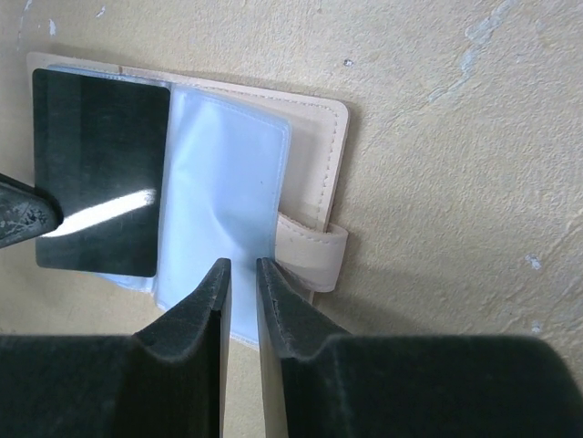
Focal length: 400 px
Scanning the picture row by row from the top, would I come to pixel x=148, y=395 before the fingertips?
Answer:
No.
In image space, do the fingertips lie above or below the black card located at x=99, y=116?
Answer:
Below.
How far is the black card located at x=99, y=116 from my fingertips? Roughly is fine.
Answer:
3 in.
